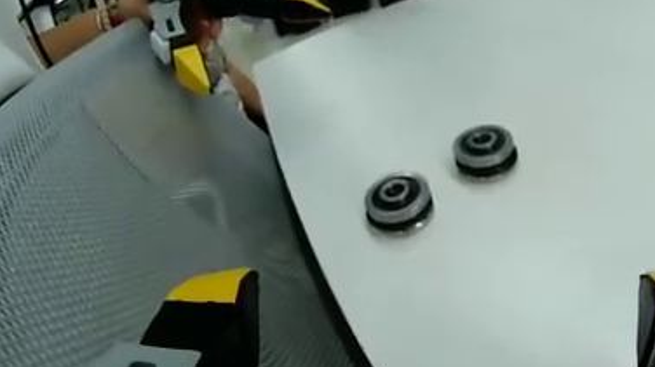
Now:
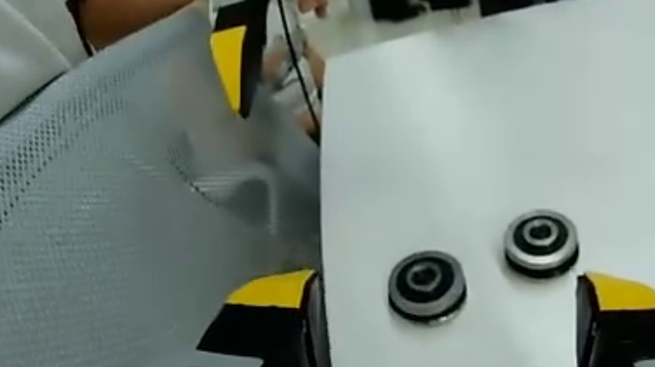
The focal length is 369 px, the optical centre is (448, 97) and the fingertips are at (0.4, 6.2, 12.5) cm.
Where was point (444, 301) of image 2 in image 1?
[414, 207]
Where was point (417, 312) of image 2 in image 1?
[393, 220]
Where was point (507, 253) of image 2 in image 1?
[457, 159]
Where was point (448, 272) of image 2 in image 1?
[414, 184]
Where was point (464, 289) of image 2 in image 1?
[430, 196]
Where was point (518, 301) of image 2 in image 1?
[473, 198]
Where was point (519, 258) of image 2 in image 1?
[468, 161]
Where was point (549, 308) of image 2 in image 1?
[503, 197]
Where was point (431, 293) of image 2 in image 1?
[402, 201]
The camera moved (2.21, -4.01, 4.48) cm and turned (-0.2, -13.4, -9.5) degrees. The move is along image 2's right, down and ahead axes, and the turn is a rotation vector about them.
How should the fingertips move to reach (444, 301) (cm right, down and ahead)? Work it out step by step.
Match in image 1: (414, 207)
Lens distortion: too large to triangulate
Estimated depth: about 16.5 cm
Right of the camera: about -0.2 cm
Down from the camera: about 10.2 cm
From the fingertips = (right, down, depth) - fingertips = (-0.2, 10.2, 16.5) - (0.4, 6.2, 12.5) = (-0.6, 4.0, 4.0) cm
Would the fingertips close on that exact spot? no
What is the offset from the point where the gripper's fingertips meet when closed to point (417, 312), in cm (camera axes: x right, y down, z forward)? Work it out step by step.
Match in image 1: (393, 220)
Lens distortion: too large to triangulate
Estimated depth: about 16.2 cm
Right of the camera: about -1.6 cm
Down from the camera: about 10.8 cm
From the fingertips = (right, down, depth) - fingertips = (-1.6, 10.8, 16.2) - (0.4, 6.2, 12.5) = (-2.0, 4.6, 3.7) cm
Would the fingertips close on that exact spot? no
